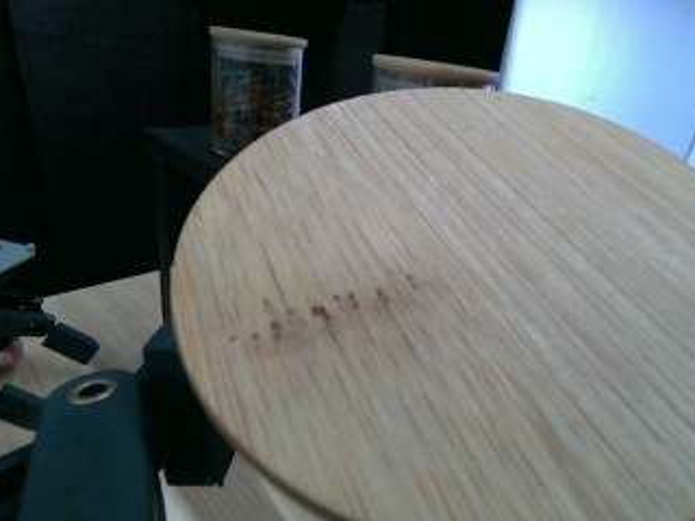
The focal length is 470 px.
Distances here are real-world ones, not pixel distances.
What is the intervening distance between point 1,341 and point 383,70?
1.250 ft

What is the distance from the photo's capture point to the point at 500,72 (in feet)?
5.605

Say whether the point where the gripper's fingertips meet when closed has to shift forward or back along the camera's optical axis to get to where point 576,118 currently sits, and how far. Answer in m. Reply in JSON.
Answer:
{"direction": "back", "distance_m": 0.027}

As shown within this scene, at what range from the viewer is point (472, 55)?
5.349 ft

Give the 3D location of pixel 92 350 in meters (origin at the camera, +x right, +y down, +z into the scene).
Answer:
(-0.222, 0.079, 0.431)

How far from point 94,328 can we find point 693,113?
173.0 cm

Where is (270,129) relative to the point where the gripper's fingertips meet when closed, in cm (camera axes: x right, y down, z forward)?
(-7.3, -10.1, 23.4)

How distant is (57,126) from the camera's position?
114.5 cm

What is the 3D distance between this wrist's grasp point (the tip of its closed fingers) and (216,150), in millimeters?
287

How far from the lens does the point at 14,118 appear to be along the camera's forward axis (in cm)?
108.4

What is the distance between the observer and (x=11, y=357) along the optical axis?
16.50 inches

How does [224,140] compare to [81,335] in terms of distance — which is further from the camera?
[81,335]

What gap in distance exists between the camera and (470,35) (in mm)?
1595

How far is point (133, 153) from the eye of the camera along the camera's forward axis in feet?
4.177

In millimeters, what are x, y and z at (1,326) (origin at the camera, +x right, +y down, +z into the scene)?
(-271, 52, 392)

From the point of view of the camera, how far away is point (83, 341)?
42.9 centimetres

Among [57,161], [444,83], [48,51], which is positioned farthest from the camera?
[57,161]

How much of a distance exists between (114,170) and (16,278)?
0.352m

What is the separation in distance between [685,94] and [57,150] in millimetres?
1797

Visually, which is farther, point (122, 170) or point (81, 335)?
point (122, 170)

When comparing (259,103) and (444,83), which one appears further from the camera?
(259,103)

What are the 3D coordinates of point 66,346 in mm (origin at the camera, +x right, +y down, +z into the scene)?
(-242, 75, 428)

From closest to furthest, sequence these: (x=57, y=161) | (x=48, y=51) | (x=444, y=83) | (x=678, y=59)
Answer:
(x=444, y=83) < (x=48, y=51) < (x=57, y=161) < (x=678, y=59)

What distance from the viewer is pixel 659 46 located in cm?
141.7

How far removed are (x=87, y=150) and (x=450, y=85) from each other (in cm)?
121.0

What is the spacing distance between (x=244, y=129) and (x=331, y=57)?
134.6 centimetres

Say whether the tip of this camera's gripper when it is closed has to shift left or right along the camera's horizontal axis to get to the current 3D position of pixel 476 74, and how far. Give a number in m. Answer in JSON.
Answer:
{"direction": "right", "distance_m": 0.044}
